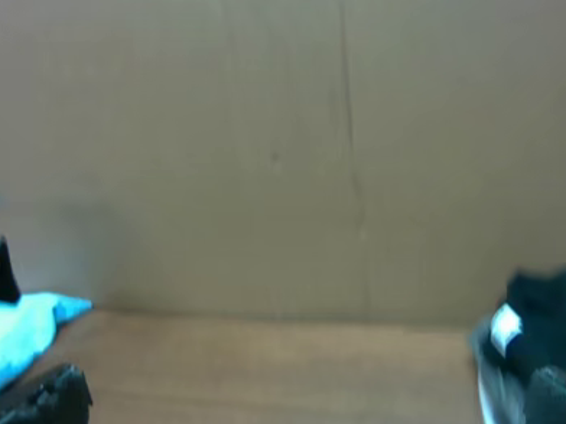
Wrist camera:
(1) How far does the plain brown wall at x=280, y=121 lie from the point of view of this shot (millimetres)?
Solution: 581 mm
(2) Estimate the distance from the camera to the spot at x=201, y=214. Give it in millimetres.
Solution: 672 mm
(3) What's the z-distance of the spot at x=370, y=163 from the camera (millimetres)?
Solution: 576 mm
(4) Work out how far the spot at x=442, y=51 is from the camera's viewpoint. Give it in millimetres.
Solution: 498 mm
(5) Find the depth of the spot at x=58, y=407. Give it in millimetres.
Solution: 85 mm
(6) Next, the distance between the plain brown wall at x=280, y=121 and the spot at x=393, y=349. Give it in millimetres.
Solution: 333 mm
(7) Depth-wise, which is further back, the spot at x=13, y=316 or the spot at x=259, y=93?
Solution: the spot at x=13, y=316
